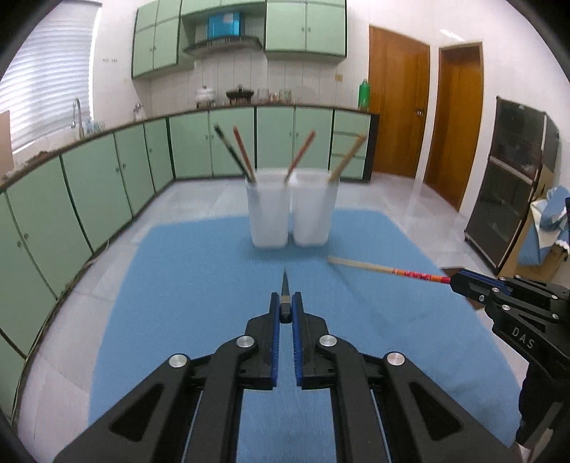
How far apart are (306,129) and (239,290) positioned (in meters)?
1.932

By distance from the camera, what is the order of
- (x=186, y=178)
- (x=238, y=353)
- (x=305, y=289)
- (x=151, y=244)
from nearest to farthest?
(x=238, y=353)
(x=305, y=289)
(x=151, y=244)
(x=186, y=178)

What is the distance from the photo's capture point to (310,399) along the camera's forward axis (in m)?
0.184

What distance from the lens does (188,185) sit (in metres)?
2.048

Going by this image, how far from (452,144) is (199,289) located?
2.983 meters

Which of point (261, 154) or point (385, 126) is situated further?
point (385, 126)

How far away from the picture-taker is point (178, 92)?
1.980 m

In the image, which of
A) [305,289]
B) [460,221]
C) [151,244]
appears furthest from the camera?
[460,221]

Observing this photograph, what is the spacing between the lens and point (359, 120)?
176.2 cm

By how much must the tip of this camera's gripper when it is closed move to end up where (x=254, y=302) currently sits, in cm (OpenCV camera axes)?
(-4.2, 4.9, 16.1)

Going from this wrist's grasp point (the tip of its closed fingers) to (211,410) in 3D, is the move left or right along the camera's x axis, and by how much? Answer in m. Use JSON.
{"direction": "left", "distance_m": 0.019}

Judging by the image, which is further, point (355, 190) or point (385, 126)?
point (385, 126)

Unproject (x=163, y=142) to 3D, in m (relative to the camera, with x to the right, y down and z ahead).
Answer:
(-1.217, -0.999, 1.782)

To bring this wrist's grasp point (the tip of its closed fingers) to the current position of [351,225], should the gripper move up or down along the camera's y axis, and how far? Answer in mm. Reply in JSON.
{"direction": "up", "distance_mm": 72}

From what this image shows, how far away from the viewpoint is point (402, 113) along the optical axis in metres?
2.100

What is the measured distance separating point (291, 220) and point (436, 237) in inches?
58.81

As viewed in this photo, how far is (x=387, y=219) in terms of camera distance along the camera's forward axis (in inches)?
19.82

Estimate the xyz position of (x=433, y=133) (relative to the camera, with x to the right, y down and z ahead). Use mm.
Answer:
(1904, -1390, 2050)

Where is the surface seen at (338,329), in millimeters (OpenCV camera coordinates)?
(69, 112, 257)

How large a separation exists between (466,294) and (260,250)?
0.322 meters

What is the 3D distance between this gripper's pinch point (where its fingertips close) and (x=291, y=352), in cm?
13.8

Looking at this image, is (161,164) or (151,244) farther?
(161,164)

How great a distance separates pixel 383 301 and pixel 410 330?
62 millimetres

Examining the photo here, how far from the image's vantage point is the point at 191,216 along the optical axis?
1.533 metres

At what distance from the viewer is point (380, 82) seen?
189.3 cm

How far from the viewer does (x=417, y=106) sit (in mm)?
2006

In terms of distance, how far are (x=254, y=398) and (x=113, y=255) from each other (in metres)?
1.434
